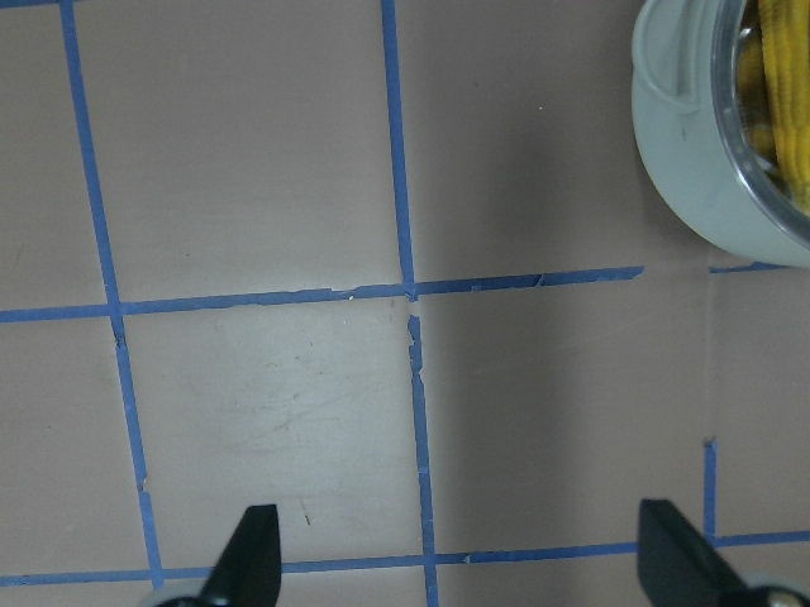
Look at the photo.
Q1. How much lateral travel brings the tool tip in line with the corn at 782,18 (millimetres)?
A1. Right by 213 mm

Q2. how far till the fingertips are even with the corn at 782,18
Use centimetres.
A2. 22 cm

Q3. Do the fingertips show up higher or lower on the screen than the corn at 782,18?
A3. Lower

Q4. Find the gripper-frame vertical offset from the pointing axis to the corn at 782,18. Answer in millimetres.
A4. Up by 209 mm

